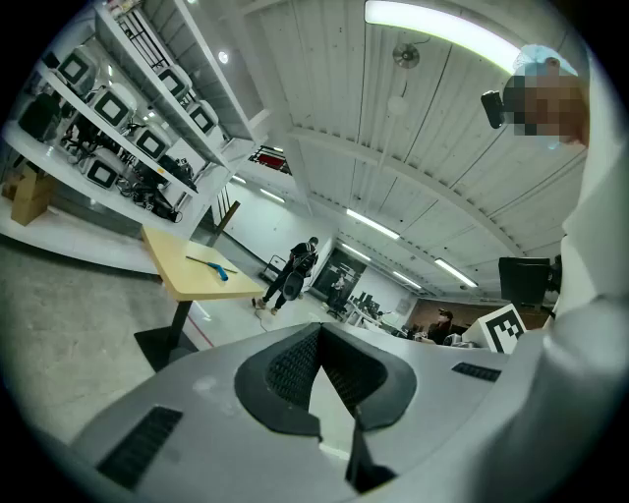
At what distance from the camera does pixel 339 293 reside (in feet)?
17.827

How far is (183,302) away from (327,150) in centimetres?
290.4

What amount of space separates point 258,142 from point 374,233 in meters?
3.706

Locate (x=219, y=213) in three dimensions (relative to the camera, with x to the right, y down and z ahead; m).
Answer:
(-3.351, -1.339, 4.533)

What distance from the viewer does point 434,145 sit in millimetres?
1228

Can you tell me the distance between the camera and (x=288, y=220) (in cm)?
535.8

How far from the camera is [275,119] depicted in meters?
1.799

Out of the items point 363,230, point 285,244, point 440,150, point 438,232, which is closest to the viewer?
point 440,150

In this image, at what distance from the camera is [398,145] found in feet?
5.062

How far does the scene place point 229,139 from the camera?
152.2 centimetres

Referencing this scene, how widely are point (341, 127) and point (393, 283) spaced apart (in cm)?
539.5

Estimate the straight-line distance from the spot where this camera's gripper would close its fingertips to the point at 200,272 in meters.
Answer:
0.745

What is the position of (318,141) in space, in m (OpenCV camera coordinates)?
(0.035, -1.722, 2.006)

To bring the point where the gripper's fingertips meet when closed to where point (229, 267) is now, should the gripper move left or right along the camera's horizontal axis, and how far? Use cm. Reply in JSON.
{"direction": "left", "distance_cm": 60.5}

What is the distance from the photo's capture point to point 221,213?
4.605 metres

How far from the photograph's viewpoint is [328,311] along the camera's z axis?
4.843 meters

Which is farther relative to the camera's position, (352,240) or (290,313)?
(352,240)

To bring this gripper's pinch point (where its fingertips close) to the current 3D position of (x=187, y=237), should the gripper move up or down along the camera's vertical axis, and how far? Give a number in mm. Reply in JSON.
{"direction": "up", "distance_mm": 211}

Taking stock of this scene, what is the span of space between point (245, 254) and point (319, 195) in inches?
124.14

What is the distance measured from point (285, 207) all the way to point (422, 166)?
469.8cm

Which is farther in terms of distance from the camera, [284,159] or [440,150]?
[284,159]

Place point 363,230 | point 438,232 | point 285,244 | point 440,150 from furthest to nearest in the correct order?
point 285,244, point 363,230, point 438,232, point 440,150

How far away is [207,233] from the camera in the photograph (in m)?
3.849

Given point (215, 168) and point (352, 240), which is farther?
point (352, 240)

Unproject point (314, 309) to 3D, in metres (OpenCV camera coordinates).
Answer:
(-0.080, 1.768, 4.376)

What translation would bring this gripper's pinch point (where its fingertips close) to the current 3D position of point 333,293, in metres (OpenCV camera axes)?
(0.612, 1.443, 5.179)

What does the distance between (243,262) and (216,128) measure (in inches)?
137.50
